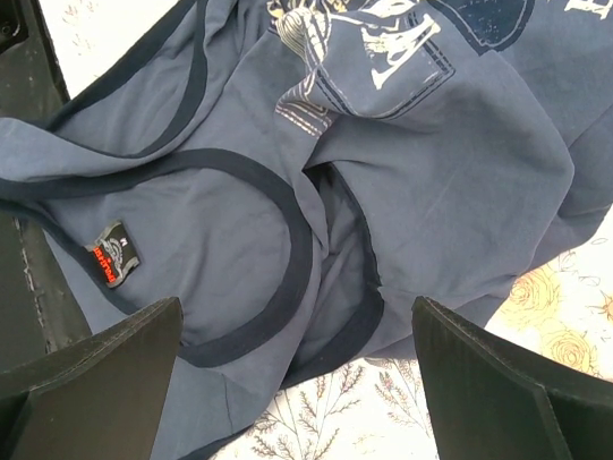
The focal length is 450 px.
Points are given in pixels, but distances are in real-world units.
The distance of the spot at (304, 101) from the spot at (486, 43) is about 3.5 inches.
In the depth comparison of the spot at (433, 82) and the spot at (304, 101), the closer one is the spot at (433, 82).
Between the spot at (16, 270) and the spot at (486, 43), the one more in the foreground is the spot at (486, 43).
